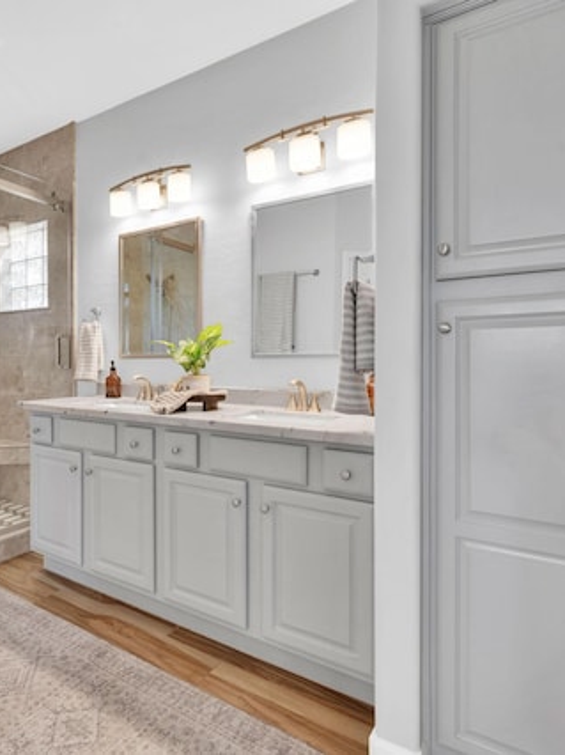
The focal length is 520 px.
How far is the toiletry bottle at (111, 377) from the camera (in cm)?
302.9
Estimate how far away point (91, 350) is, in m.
3.184
